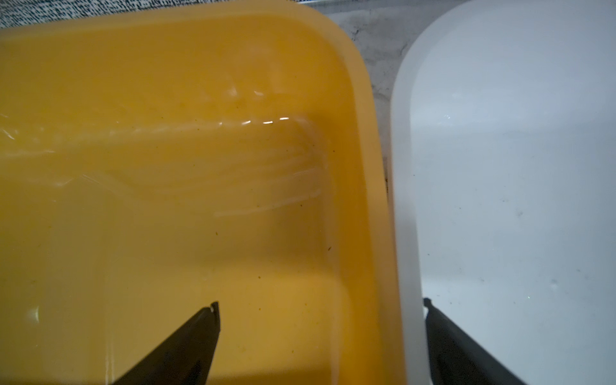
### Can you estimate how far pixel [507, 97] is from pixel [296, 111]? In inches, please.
5.2

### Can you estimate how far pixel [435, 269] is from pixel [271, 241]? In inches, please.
4.1

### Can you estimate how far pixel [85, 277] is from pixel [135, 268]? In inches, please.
1.4

